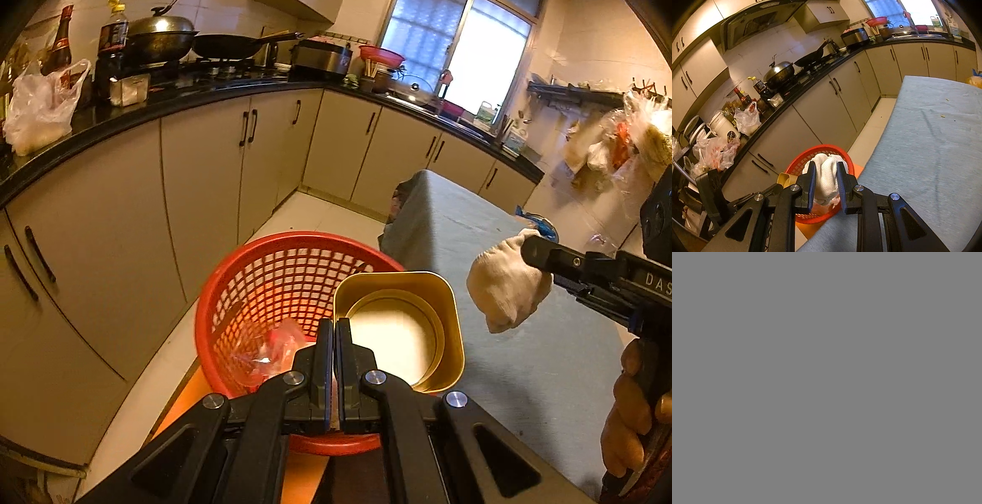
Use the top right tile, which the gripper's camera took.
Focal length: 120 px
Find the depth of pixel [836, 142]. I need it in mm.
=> 1033 mm
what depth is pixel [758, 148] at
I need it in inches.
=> 23.8 in
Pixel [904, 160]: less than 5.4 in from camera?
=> no
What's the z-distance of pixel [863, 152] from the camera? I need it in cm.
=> 109.3 cm
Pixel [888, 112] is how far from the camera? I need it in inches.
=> 50.0 in
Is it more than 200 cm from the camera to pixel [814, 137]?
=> no
